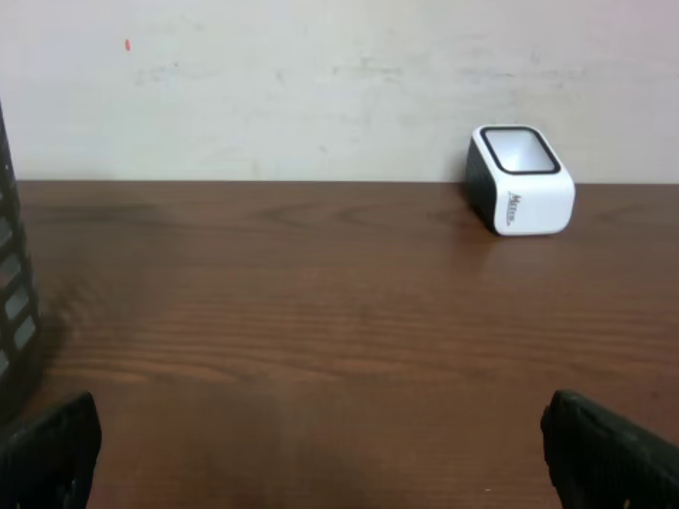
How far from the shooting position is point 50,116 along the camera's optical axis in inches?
21.44

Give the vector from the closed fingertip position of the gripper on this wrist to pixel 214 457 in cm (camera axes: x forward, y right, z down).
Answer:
(17.1, -6.8, 8.6)

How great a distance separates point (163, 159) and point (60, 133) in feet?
0.421

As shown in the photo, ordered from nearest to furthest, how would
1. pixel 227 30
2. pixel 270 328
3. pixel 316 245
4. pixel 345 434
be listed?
pixel 345 434 < pixel 270 328 < pixel 316 245 < pixel 227 30

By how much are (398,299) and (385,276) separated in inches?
1.39

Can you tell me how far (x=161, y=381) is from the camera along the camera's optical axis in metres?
0.312

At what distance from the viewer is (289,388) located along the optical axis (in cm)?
31.3

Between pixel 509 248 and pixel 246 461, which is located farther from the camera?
pixel 509 248

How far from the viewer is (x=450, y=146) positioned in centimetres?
60.4

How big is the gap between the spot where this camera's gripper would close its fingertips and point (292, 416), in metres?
0.212

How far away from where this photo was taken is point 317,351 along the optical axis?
0.345 metres

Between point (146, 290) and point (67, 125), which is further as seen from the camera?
point (67, 125)

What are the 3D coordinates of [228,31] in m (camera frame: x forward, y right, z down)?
(0.515, -0.127, -0.253)

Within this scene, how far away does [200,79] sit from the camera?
53.8 cm

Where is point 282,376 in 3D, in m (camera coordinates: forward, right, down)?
(0.321, -0.041, 0.086)

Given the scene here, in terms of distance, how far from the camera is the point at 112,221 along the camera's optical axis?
50.0 cm

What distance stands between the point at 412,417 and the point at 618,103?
1.701 feet

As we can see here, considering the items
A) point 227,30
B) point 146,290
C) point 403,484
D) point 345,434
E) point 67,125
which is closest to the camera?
point 403,484

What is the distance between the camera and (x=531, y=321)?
1.267ft

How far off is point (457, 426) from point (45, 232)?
1.467ft

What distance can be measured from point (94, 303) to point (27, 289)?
0.097 meters

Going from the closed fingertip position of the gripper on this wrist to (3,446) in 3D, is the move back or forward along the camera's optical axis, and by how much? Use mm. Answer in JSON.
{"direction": "back", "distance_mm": 25}

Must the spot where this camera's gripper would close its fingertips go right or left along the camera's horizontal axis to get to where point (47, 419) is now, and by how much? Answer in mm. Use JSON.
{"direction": "left", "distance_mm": 47}

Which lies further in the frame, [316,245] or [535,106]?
[535,106]

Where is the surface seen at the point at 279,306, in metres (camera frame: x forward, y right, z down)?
(0.389, -0.052, 0.044)

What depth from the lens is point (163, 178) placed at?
59.7 cm

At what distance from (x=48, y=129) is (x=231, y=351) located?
42.0 centimetres
